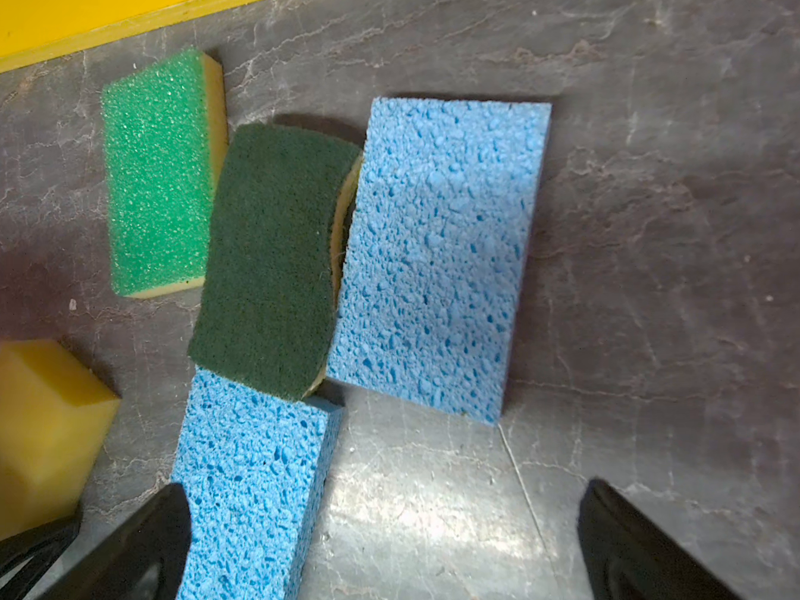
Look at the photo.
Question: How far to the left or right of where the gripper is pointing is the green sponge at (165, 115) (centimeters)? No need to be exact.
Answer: left 11 centimeters

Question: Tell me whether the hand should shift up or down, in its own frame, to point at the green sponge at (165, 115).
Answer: up

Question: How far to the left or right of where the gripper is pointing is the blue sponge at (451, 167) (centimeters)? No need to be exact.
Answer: right 3 centimeters

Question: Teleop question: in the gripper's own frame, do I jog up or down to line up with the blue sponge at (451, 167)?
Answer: up

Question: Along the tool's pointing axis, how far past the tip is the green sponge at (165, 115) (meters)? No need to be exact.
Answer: roughly 0.17 meters

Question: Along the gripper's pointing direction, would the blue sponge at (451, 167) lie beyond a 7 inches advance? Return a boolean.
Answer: false

